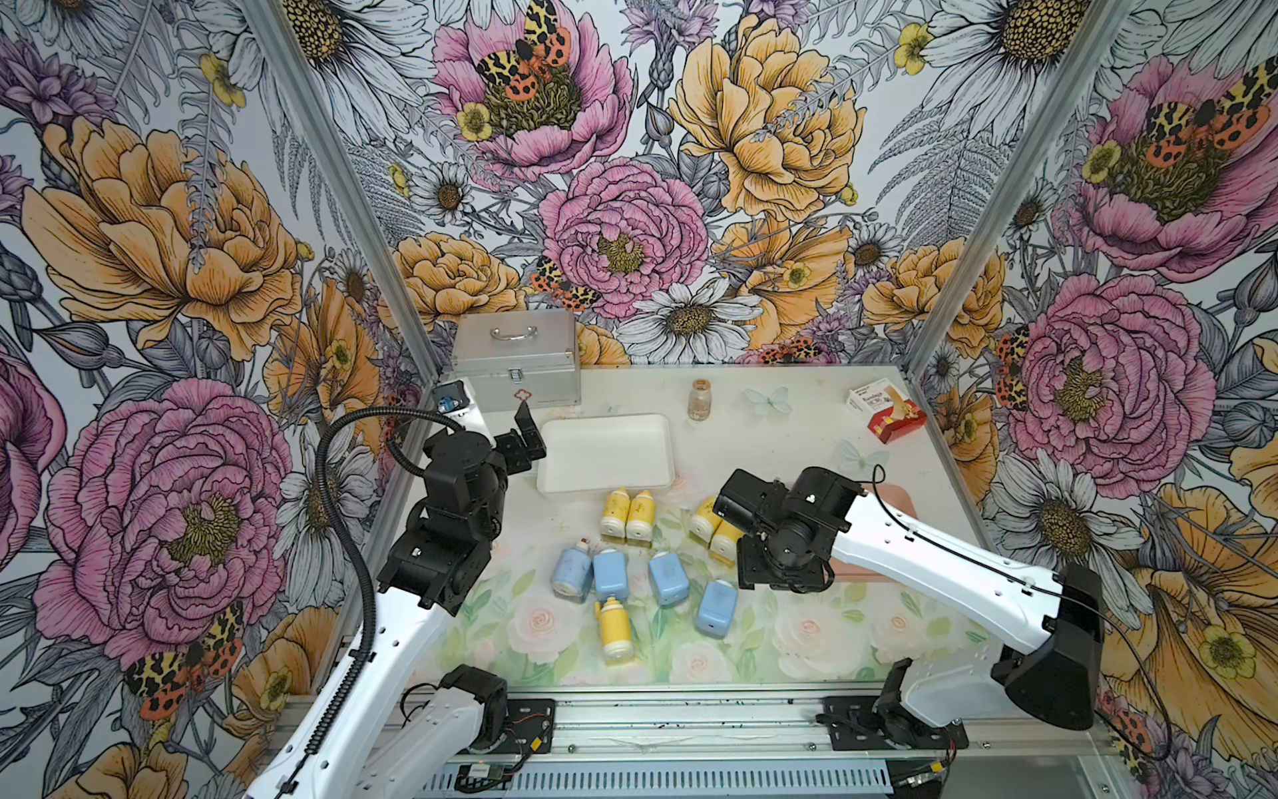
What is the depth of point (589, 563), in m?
0.851
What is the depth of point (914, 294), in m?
1.125
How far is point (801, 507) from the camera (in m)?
0.510
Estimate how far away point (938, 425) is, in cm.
118.6
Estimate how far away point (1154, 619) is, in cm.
68.2
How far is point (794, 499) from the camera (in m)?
0.521
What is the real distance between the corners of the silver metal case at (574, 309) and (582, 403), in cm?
21.3
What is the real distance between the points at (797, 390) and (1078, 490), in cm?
55.7
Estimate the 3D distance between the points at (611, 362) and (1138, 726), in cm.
112.2
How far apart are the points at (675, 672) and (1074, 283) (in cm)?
88.7
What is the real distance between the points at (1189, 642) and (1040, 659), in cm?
42.9
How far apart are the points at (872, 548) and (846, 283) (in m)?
0.771
